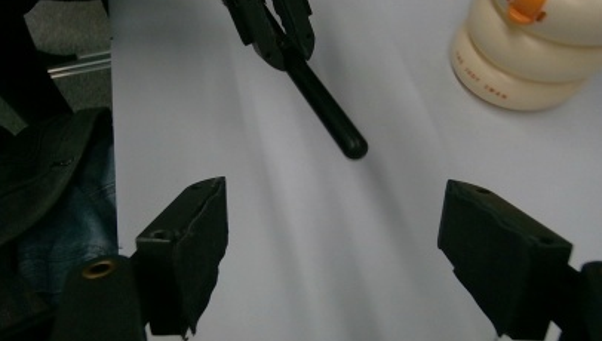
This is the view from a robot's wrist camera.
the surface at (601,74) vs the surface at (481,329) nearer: the surface at (481,329)
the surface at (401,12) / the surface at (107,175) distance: 33.9 cm
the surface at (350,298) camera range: 20.0 cm
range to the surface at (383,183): 23.3 cm
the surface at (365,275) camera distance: 20.6 cm
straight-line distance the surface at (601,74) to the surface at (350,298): 28.2 cm
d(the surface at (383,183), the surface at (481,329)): 10.8 cm
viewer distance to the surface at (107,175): 33.8 cm
